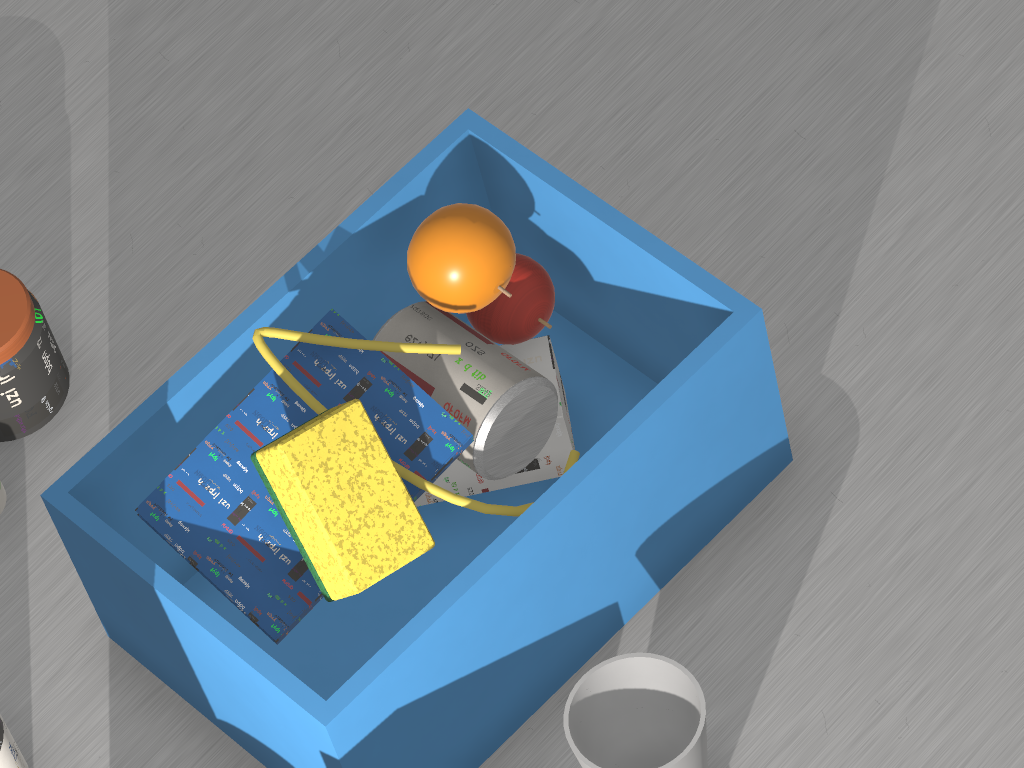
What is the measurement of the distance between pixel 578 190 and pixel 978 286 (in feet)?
0.971

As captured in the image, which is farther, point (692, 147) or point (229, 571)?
point (692, 147)

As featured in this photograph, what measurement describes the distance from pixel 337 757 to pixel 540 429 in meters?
0.274

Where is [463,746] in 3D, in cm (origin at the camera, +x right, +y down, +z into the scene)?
(-3.0, 22.5, 255.2)

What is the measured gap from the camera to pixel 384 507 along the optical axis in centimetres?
249.6

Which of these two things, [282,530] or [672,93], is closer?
[282,530]

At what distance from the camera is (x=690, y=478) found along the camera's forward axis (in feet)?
8.475

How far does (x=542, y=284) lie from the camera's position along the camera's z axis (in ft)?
8.696

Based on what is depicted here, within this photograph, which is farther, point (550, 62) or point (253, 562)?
point (550, 62)

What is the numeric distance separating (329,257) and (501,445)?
6.56 inches

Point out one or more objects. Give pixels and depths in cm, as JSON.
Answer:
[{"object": "can", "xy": [477, 389], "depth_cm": 256.4}, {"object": "book", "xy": [235, 499], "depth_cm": 254.1}]

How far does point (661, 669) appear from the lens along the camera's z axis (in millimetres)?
2476

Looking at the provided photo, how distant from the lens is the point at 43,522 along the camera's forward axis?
2.745 meters

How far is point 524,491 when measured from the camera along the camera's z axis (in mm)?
2690

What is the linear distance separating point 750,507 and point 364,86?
1.525ft

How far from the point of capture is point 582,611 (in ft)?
8.439

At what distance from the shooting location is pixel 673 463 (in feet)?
8.388

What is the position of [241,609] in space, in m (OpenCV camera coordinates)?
(-0.167, 0.139, 2.536)
